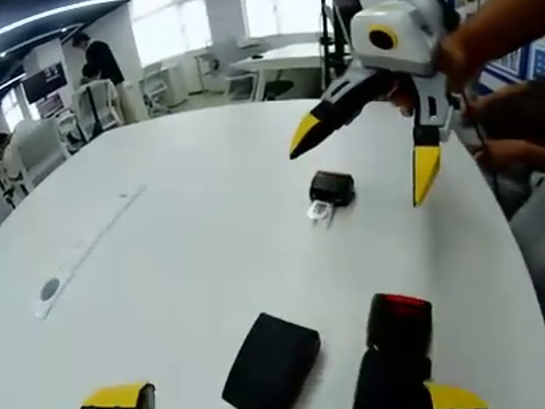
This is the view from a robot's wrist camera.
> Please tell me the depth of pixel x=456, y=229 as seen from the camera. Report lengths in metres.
0.278m.
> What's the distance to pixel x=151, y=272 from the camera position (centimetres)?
29.8cm.
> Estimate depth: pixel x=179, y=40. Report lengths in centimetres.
402.0cm.
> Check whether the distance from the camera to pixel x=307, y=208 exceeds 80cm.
No.
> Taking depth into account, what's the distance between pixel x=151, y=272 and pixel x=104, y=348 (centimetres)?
10.5cm.
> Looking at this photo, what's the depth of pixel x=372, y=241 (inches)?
11.2in.
